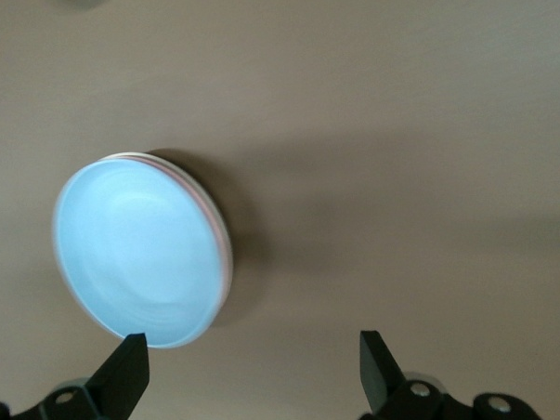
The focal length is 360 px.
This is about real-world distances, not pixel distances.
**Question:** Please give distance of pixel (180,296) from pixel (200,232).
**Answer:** I'd say 7.6 cm.

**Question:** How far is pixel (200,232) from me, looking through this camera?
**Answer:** It's 33.9 cm away.

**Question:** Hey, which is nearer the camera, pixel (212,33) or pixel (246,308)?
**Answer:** Pixel (212,33), I think.

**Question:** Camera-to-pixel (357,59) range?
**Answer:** Roughly 28.0 cm.

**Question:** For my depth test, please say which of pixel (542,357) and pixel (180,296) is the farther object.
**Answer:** Pixel (180,296) is deeper.

